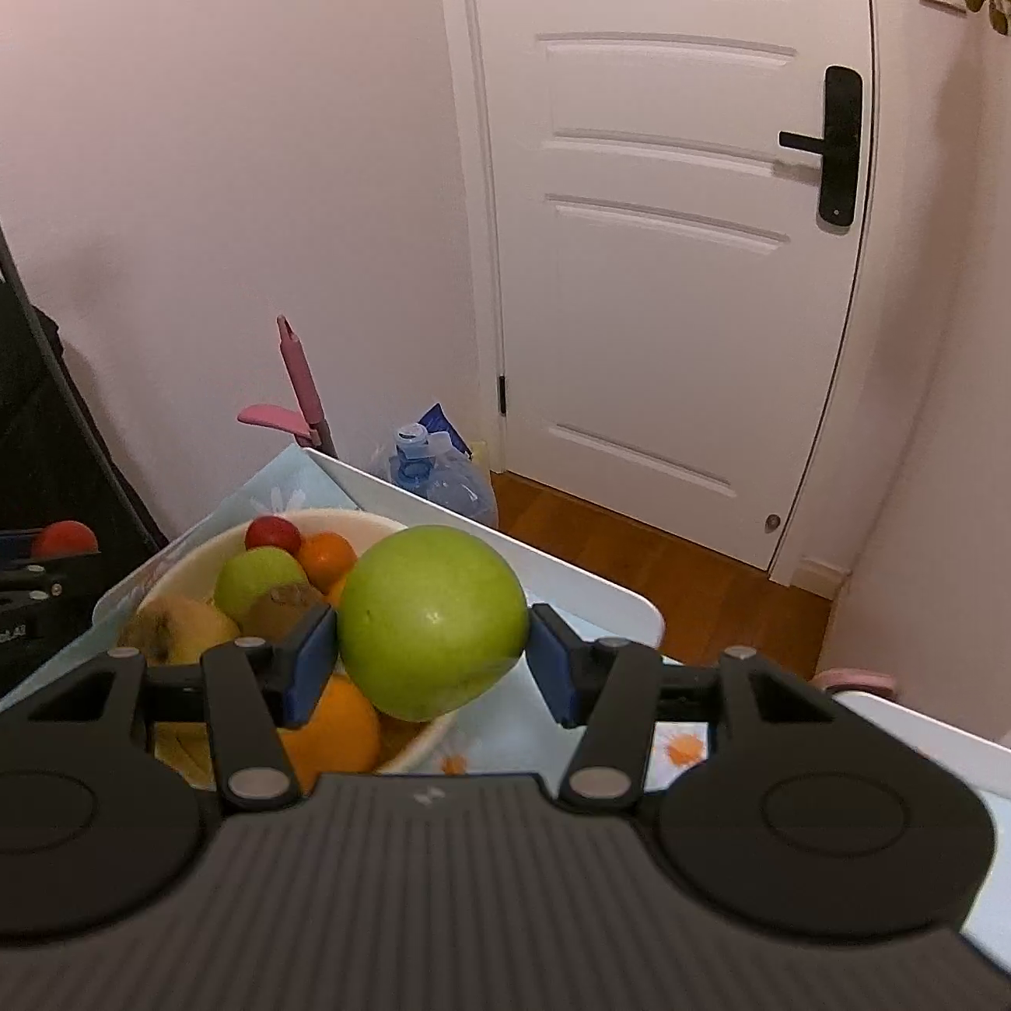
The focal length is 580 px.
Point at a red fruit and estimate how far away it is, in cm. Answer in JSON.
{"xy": [271, 531], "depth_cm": 34.6}
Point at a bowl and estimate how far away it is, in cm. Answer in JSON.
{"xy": [193, 577], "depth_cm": 34.9}
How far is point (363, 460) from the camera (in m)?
1.243
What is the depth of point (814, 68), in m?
0.597
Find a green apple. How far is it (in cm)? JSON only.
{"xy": [435, 609], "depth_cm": 12.3}
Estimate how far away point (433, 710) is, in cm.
12.9
